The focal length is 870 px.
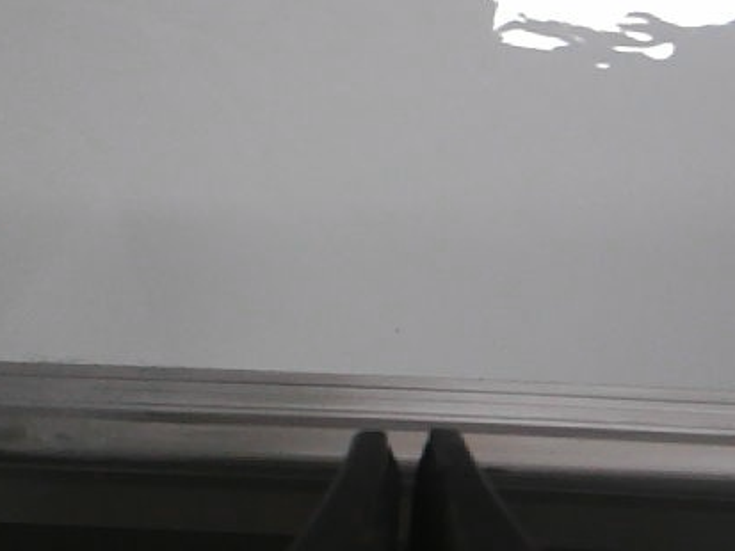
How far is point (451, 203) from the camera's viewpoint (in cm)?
19.0

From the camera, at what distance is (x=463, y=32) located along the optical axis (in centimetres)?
19.5

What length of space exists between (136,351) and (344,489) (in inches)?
4.25

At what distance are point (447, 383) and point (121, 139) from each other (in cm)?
9.0

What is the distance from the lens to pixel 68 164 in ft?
0.654

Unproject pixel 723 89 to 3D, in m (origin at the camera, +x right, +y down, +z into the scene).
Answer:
(0.077, -0.040, 0.187)

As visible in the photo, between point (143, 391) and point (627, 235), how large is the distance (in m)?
0.108

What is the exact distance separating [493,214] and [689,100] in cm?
4.9

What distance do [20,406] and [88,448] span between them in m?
0.018

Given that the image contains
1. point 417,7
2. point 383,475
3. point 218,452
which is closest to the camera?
point 383,475

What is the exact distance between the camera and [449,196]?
0.190 metres

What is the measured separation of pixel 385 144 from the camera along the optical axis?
19.3 cm

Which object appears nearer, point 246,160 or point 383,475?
point 383,475

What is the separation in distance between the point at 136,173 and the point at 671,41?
0.401 ft

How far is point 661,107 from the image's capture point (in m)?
0.188

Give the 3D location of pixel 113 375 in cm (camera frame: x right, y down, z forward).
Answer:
(-5.4, 2.1, 19.1)

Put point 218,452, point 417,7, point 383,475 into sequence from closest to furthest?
point 383,475 → point 218,452 → point 417,7

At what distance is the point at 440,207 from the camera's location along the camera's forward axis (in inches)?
7.48

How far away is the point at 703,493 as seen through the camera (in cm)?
17.2

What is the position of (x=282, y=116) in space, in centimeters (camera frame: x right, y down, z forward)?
(-1.9, -3.6, 19.6)

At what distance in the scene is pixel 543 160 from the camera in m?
0.189
